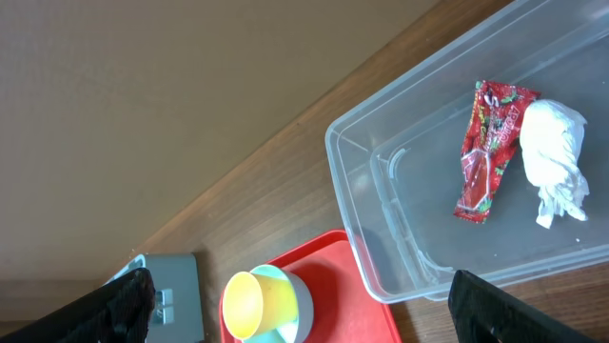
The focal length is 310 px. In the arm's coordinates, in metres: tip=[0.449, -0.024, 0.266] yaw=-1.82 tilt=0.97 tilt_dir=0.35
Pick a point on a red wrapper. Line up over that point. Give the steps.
Red wrapper: pixel (501, 101)
Going straight down, the gripper lands at: (481, 279)
Offset right in the image ≈ 0.048 m
Offset up in the image ≈ 0.159 m
Image right, in the arm's axes = (cos(yaw), sin(yaw)) = (cos(-1.82), sin(-1.82)) = (-0.247, -0.969)
Image up, in the arm's axes = (-sin(yaw), cos(yaw)) = (0.969, -0.247)
Move = offset right × image right + offset up × image up = 0.048 × (-0.247, -0.969) + 0.159 × (0.969, -0.247) = (0.142, -0.086) m
Target = tip + move = (0.449, -0.024) + (0.142, -0.086) = (0.591, -0.110) m
Length of the move = √(0.142² + (-0.086)²) = 0.166 m
Lined up before the move (within 0.02 m)? 0.166 ≥ 0.02, so no
